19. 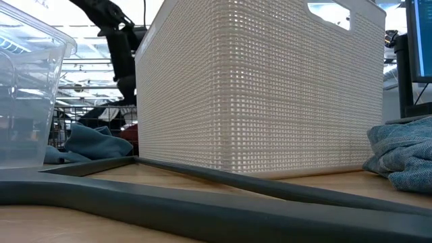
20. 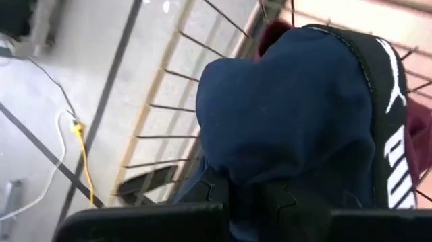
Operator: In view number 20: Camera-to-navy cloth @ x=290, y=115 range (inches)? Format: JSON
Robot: {"value_in": 3.3}
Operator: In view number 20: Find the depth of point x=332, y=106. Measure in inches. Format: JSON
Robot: {"value_in": 3.4}
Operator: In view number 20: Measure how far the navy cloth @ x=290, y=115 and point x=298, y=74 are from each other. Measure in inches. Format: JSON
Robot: {"value_in": 0.7}
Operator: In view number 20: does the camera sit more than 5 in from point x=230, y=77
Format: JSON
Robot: {"value": false}
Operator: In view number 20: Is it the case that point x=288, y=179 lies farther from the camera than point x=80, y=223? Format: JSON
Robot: {"value": true}
